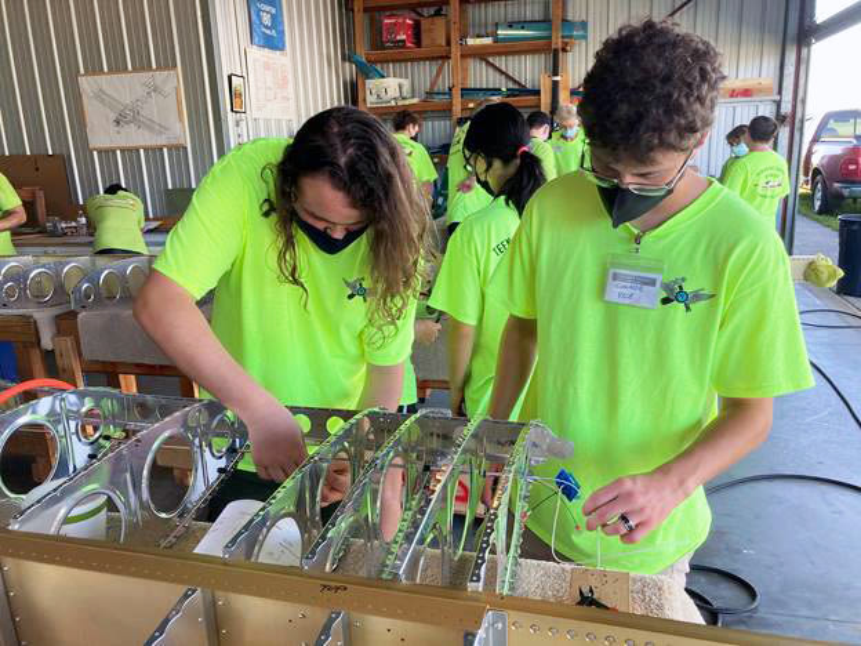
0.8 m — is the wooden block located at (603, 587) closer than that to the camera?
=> no
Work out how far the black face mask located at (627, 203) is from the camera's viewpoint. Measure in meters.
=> 1.53
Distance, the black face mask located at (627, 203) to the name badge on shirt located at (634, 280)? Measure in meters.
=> 0.12
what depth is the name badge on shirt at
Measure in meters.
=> 1.54
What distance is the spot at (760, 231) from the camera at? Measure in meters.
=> 1.46
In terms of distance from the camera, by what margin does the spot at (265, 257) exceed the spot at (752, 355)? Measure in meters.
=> 0.26
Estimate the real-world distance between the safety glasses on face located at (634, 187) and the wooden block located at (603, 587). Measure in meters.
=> 0.61
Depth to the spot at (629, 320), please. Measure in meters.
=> 1.56
